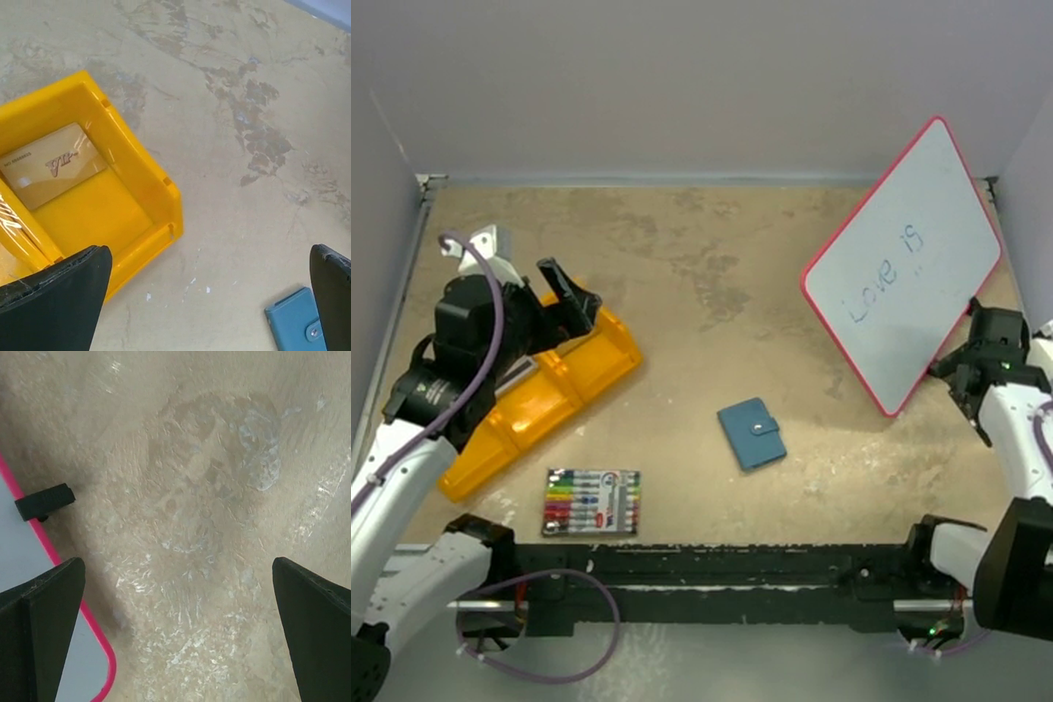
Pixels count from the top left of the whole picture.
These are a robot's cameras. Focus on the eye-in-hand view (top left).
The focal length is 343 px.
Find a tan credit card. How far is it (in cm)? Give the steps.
Position in the image: (51, 163)
Edges: (37, 140), (66, 190)
Span in the image = sqrt((66 - 37)^2 + (190 - 140)^2) = 58 px
Real span ≈ 5.6 cm
Depth = focal length * real span / span in the image = 343 * 5.6 / 58 = 33.1 cm
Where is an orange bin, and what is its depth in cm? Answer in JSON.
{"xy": [123, 135], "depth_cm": 30.8}
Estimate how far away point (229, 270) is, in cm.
41.7
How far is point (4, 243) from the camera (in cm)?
26.2
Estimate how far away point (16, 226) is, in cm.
24.7
